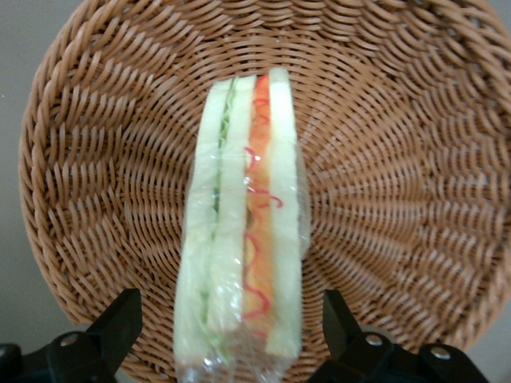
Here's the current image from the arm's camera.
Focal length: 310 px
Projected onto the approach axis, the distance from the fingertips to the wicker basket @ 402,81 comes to 0.046 metres.
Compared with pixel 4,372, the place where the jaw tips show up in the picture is higher.
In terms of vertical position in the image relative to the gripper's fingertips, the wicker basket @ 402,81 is further up.
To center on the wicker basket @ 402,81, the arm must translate right.
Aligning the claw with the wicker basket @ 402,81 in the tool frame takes 0.102 metres to the right and 0.117 metres up.
